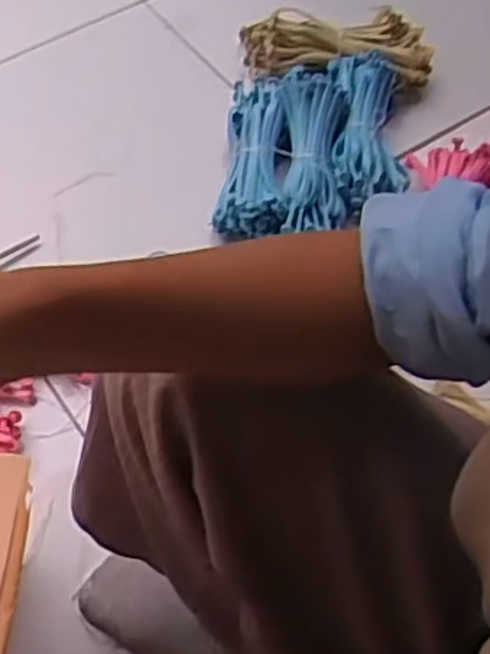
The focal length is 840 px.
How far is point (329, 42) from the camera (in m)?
0.989
